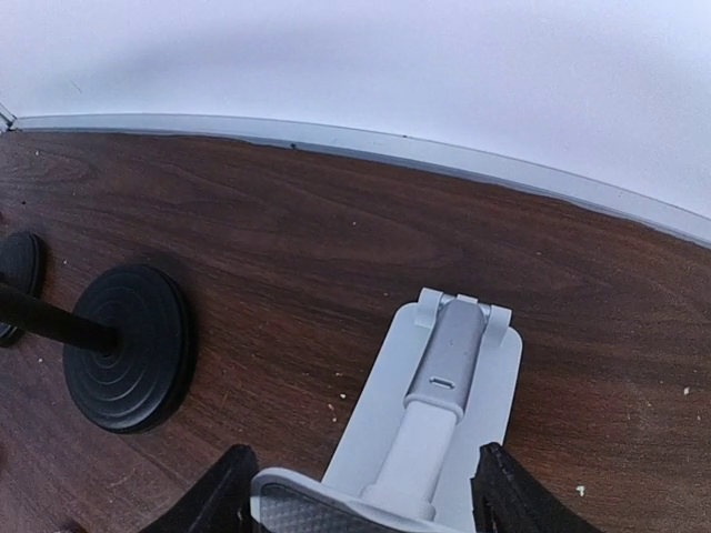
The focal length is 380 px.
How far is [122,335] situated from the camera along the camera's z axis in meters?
0.195

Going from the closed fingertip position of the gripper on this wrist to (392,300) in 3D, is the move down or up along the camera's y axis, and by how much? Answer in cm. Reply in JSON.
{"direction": "up", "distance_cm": 3.5}

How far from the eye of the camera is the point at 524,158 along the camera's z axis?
228 mm

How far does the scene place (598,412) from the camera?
162mm

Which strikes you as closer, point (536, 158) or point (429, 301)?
point (429, 301)

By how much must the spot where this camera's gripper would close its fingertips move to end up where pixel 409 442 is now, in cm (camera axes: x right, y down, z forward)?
(1.4, 0.4, 2.1)

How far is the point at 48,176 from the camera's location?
0.299 metres

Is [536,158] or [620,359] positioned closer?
[620,359]

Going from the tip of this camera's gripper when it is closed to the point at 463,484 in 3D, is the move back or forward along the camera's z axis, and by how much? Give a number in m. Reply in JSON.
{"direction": "forward", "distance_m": 0.044}

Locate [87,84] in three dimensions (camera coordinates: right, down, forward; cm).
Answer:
(-28.7, -18.8, 29.2)

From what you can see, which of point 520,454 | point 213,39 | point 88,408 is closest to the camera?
point 520,454

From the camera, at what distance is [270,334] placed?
20.4 centimetres

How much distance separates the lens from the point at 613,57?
0.139 meters

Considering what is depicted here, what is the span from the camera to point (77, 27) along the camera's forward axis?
0.708 feet

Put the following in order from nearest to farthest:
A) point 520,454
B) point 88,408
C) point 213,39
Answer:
1. point 520,454
2. point 88,408
3. point 213,39

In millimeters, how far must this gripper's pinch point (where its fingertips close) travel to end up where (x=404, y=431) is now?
28

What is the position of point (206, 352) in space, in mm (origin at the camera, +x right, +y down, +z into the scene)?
(-91, 52, 204)

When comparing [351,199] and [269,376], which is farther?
[351,199]

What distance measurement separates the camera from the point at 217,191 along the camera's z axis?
0.813ft

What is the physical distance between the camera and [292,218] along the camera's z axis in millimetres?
230

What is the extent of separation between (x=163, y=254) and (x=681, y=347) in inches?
13.32

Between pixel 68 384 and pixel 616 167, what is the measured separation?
1.276 ft

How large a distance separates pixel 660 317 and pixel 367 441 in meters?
0.183

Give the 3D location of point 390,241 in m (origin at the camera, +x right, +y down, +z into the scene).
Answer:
(0.017, -0.013, 0.215)

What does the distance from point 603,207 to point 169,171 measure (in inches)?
12.38

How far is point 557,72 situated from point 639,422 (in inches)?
7.65

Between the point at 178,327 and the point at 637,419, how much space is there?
0.263 m
